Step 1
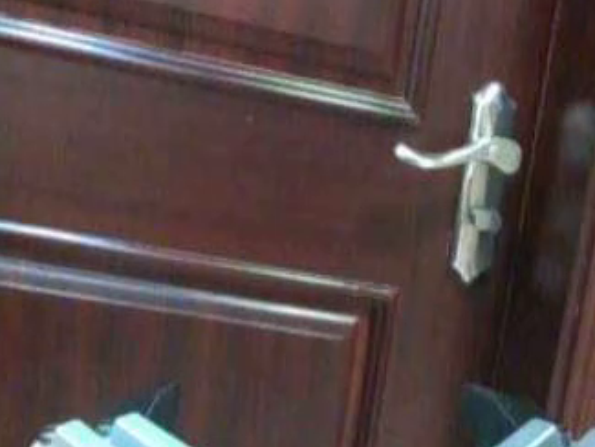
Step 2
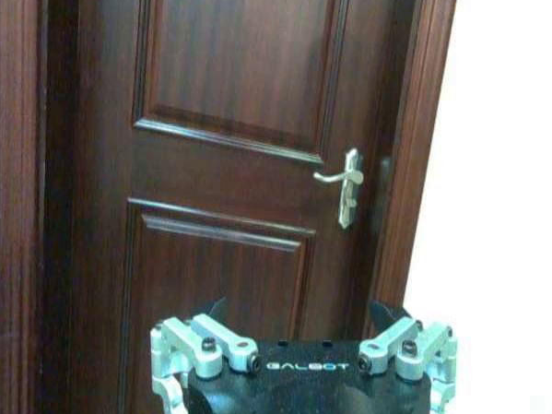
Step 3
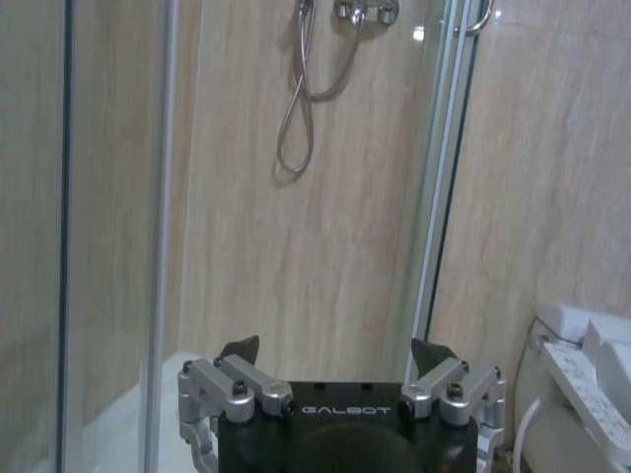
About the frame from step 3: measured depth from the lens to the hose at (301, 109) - 1161 millimetres
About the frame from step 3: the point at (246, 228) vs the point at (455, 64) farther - the point at (246, 228)
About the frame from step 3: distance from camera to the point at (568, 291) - 1073 millimetres
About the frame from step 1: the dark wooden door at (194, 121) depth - 584 millimetres
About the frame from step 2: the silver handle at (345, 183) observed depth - 760 millimetres
